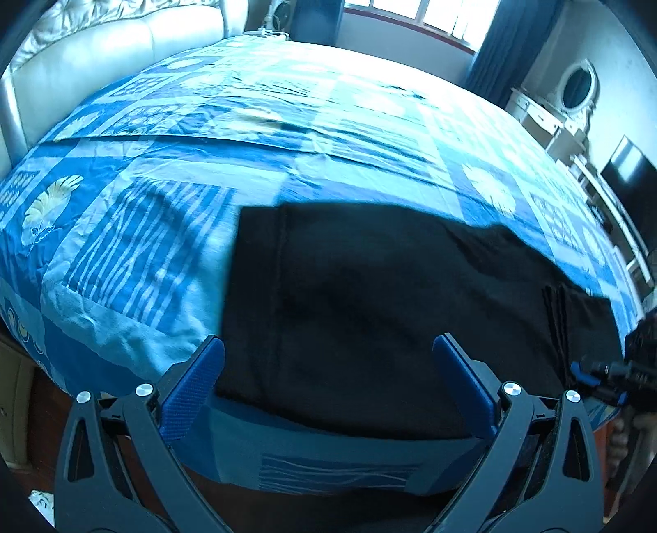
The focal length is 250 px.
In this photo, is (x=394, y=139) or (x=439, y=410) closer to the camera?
(x=439, y=410)

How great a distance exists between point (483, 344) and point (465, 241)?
0.10 meters

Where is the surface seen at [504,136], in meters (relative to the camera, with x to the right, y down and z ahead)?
(0.625, -0.457, 0.654)

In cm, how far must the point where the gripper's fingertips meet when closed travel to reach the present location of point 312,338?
2.4

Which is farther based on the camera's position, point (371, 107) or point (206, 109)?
point (371, 107)

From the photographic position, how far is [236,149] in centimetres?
28.5

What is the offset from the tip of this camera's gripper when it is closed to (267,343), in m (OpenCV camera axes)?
(-0.038, 0.014, 0.018)

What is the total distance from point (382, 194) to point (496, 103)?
3.20m

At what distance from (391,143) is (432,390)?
1.155ft

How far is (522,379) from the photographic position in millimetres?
163

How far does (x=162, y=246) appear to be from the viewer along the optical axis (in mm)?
188

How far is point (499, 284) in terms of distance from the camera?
21.0 cm

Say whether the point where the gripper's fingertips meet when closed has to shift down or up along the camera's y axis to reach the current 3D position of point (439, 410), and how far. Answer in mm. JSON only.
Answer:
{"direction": "down", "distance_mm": 64}

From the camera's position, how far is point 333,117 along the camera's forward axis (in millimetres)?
385

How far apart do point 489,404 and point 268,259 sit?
0.15 m

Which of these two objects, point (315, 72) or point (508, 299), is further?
point (315, 72)

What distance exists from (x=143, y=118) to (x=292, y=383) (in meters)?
0.50

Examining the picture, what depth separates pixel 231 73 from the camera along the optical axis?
1.634 ft

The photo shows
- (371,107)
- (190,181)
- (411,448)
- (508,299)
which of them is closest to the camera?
(411,448)

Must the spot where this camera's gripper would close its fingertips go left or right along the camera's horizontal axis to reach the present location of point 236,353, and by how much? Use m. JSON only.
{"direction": "left", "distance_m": 0.057}

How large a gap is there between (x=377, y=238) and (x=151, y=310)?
18.5cm

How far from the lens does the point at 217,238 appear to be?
0.659ft

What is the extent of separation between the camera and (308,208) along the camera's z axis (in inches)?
7.95

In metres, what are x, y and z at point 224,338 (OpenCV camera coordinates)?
(-0.066, 0.047, 0.149)

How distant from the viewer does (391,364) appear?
0.15 m

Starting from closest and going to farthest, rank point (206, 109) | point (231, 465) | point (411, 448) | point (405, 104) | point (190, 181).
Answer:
point (231, 465)
point (411, 448)
point (190, 181)
point (206, 109)
point (405, 104)

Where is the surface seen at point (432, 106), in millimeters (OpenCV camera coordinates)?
(306, -467, 592)
